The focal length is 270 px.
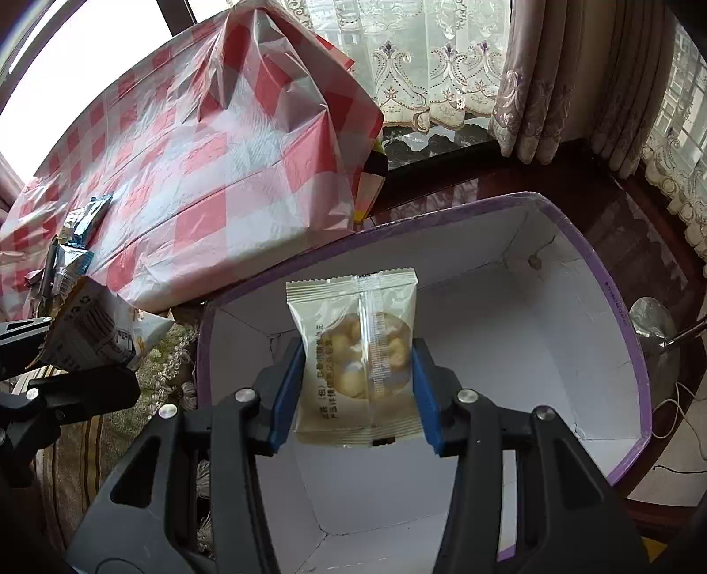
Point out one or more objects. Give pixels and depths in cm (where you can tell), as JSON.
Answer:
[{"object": "pale pastry packet", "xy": [354, 358], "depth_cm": 10.7}, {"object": "open purple-rimmed box", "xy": [619, 309]}]

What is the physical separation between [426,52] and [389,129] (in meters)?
0.364

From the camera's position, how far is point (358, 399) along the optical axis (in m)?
0.102

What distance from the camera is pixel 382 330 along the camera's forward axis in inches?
4.41

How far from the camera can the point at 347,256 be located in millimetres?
206

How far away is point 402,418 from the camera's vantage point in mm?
103

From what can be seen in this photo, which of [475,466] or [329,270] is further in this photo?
[329,270]

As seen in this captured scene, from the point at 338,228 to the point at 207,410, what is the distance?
140 millimetres

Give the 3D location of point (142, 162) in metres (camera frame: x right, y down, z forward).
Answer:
(-0.336, -0.176, 0.300)

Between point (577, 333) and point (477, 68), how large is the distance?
39.60 inches

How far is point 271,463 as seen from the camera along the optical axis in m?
0.191

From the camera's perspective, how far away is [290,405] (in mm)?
83

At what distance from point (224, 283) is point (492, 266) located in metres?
0.272

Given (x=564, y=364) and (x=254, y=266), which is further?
(x=564, y=364)

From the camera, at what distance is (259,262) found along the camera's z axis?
177 mm

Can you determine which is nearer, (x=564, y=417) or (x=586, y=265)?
(x=586, y=265)

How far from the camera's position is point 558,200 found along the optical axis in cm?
89.3

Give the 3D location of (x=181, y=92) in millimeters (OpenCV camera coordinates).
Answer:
(-328, -338, 340)
